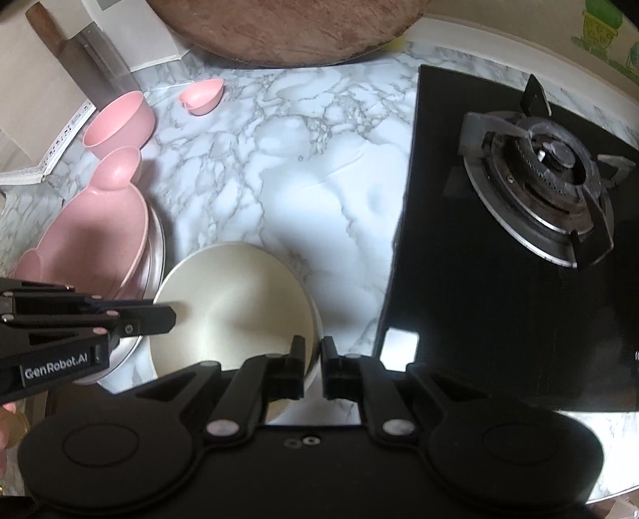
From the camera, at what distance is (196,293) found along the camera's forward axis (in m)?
0.18

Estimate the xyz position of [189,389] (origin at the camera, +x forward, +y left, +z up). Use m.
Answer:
(0.070, 0.035, -0.035)

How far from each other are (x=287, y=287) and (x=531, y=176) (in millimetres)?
236

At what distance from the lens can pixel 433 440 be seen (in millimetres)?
49

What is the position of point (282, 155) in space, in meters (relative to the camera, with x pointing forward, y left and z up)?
(0.302, 0.038, 0.110)

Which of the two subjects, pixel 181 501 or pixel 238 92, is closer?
pixel 181 501

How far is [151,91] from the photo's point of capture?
428mm

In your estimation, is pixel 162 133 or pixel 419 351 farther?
pixel 162 133

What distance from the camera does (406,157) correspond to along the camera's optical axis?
0.929ft

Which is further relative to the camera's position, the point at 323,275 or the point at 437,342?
the point at 323,275

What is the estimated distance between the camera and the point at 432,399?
2.62 inches

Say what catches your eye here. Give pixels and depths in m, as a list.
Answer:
- stove (520, 240): 0.220 m

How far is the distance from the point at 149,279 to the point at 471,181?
0.31 m

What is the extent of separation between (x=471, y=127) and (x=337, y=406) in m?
0.26

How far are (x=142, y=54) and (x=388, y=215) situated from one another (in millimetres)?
498

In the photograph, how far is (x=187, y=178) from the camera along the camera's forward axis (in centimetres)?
30.9

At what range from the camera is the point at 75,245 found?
25.4cm

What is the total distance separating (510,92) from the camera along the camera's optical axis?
309mm
